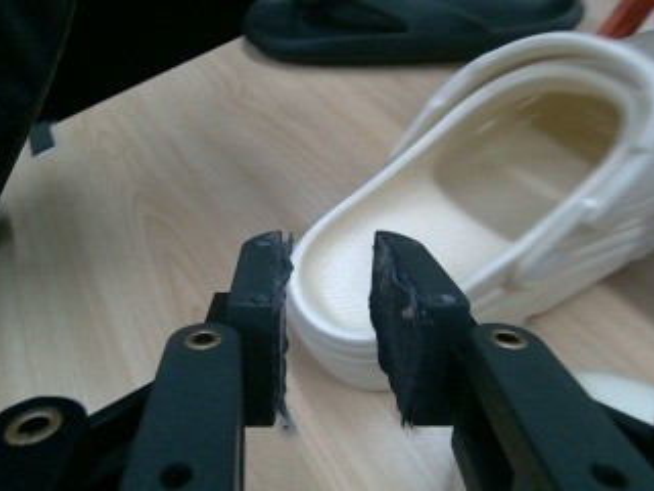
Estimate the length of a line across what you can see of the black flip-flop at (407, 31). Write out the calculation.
True size ≈ 25.0 cm
Edges: (244, 31), (546, 31)
Size in pixels = 546 - 244 = 302 px
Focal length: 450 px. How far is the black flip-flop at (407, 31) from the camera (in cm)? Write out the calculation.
Distance = focal length × true size / size in pixels = 450 × 25.0 / 302 = 37.3 cm
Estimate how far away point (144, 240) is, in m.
0.299
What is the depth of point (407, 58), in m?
0.357
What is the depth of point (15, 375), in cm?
25.5
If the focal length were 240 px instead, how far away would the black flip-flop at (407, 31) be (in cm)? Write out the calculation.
Distance = focal length × true size / size in pixels = 240 × 25.0 / 302 = 19.9 cm
